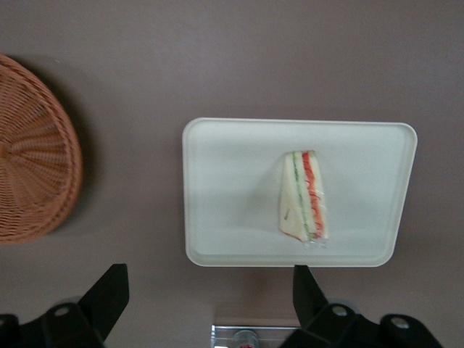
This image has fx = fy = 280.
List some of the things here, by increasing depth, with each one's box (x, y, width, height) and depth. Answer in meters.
wrapped sandwich: [279, 151, 49, 92], 0.414 m
brown wicker basket: [0, 54, 83, 190], 0.442 m
white rectangular tray: [183, 118, 234, 149], 0.467 m

